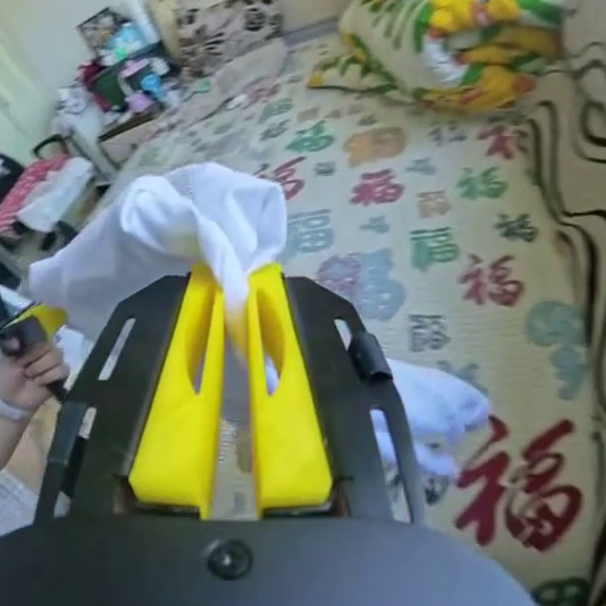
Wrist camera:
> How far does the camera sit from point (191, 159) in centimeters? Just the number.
90.1
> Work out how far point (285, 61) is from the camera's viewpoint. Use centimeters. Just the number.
108.7
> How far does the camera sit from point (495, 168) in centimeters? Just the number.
51.1
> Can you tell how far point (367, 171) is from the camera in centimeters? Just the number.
60.5
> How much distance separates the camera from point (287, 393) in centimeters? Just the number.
7.7
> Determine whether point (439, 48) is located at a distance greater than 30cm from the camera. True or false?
true
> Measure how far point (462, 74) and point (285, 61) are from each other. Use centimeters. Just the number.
80.6
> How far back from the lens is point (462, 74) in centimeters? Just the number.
49.9
